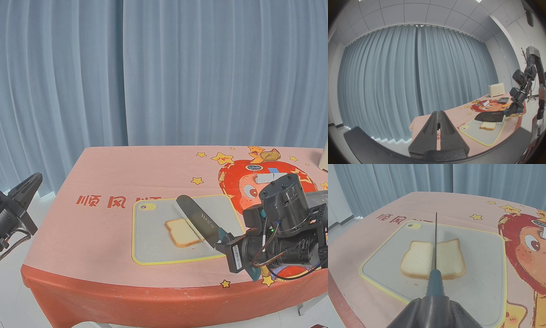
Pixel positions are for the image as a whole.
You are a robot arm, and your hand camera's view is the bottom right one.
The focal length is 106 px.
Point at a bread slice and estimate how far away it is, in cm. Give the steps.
Position in the image: (419, 259)
Edge pixels: (402, 257), (432, 261)
Size in the image = √((432 - 402)² + (261 - 257)²) = 30 px
Actual size ≈ 5.1 cm
Depth = focal length · actual size / size in the image = 106 · 5.1 / 30 = 18.0 cm
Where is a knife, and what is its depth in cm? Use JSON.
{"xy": [435, 246], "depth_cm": 20.3}
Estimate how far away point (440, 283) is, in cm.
7.8
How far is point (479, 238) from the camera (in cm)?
21.8
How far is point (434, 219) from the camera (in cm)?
30.1
